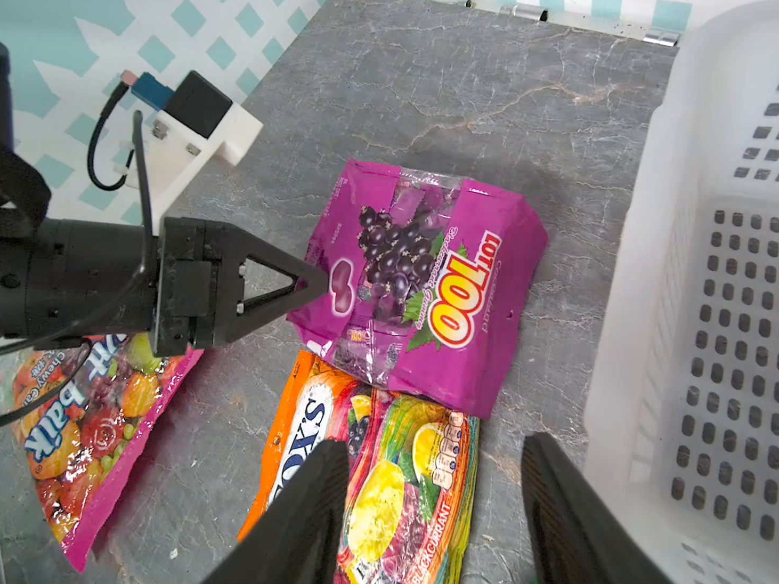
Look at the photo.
**Question:** Where is the white perforated plastic basket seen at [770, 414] left-right relative to the gripper fingers, and how far?
**Answer:** right by 0.186 m

**Question:** What side-to-side motion aligns the claw with the purple candy bag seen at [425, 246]?
**Answer:** left by 0.007 m

**Question:** How far must the jaws travel forward to reach the level of the white perforated plastic basket?
**Answer:** 0.082 m

